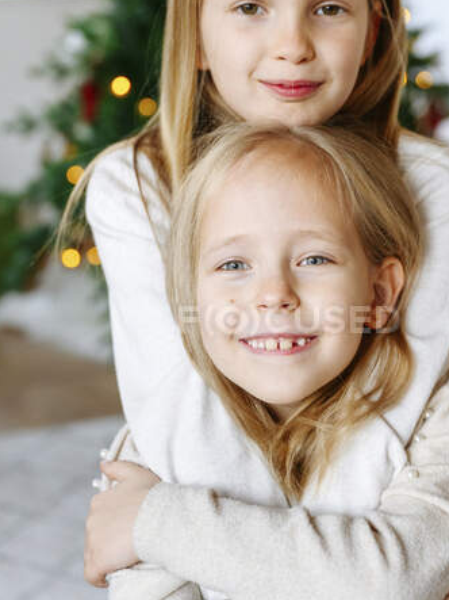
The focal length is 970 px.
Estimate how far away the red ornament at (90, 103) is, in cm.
230.1
